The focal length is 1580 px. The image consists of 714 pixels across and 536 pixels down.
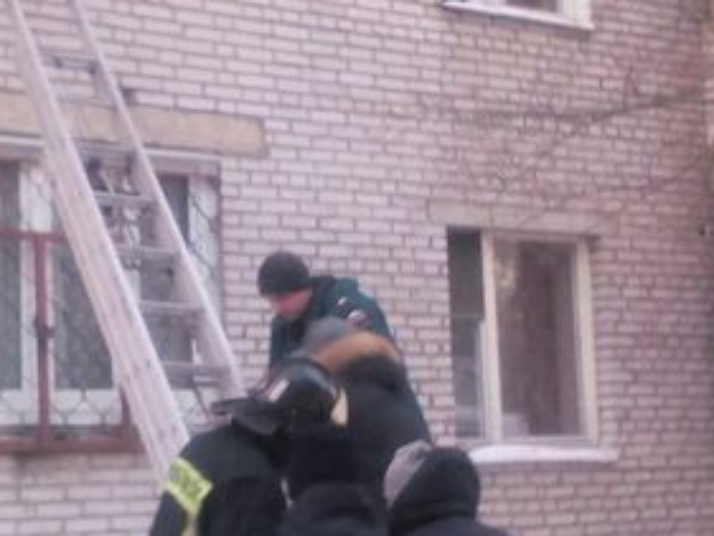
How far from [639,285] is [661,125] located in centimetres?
101

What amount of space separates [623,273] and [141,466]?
11.5ft

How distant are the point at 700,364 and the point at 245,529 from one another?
6.34 metres

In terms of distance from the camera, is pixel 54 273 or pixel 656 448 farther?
pixel 656 448

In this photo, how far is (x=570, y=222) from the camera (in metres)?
9.28

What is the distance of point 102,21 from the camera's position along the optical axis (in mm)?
7498

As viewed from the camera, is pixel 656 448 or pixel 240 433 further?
pixel 656 448

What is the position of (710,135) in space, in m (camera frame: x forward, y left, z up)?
(10.03, -2.15, 0.81)

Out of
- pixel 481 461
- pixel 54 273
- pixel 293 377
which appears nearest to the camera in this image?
pixel 293 377

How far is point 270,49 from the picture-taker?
8092 millimetres

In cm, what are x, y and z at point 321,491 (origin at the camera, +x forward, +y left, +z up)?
(346, 8, -49)

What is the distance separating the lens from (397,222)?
8.45 m

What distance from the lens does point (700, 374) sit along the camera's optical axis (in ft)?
32.1

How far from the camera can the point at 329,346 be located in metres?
4.28

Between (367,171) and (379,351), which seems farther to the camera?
(367,171)

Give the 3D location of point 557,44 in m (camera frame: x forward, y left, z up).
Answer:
(9.47, -1.16, 1.31)

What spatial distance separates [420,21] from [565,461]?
8.41 ft

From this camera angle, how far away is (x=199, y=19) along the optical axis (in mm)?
7845

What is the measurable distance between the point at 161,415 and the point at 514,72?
4381mm

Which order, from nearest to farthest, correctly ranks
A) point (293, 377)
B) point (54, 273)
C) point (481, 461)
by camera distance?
point (293, 377) → point (54, 273) → point (481, 461)

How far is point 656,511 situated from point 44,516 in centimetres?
398

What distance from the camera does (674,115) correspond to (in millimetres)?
9921

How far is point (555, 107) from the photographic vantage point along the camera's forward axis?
9275 mm
